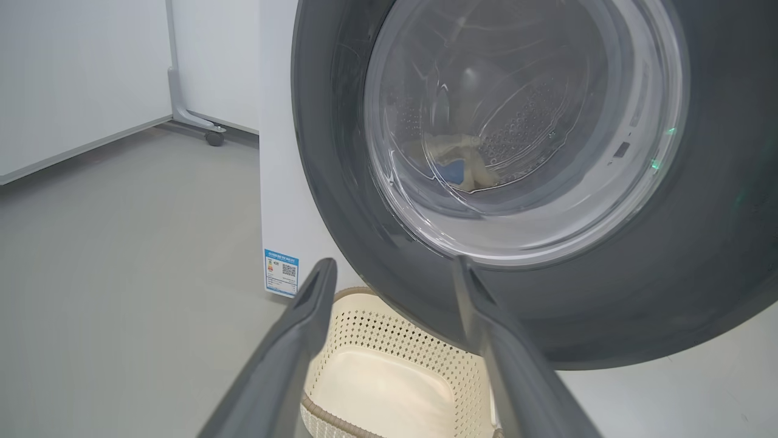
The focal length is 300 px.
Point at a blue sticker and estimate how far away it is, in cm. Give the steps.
Position in the image: (282, 265)
Opposite edges: (265, 272), (298, 274)
Apparent span = √((298 − 265)² + (274 − 272)²) = 33 px
Physical span ≈ 5.7 cm
Depth = focal length × physical span ÷ apparent span = 300 × 5.7 ÷ 33 = 51.8 cm
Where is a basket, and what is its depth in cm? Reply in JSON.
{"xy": [395, 385], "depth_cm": 51.7}
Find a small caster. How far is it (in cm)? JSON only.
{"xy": [214, 137], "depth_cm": 96.3}
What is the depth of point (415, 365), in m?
0.53
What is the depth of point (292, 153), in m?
0.40
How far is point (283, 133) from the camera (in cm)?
38.4
